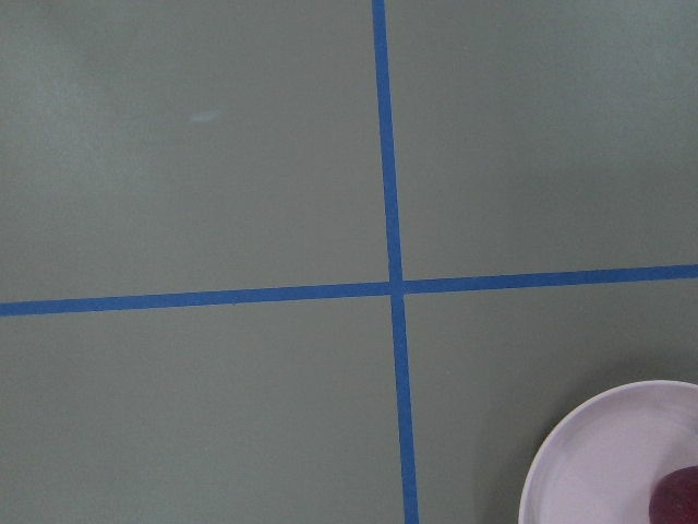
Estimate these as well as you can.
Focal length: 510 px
Is the surface at column 567, row 466 more than 20 cm from where the picture was taken? -> Yep.
How far is the surface at column 228, row 216 from me, looking through this camera? -> 38.9 cm.
distance from the surface at column 134, row 467 to the surface at column 570, row 299? -> 34.6 cm.
the depth at the surface at column 420, row 179? -> 38.9 cm.
Along the viewing direction, how far away is the surface at column 570, row 299? -> 37.9 cm.
From this vantage point, how far off is the surface at column 630, row 213? -> 38.4 cm.
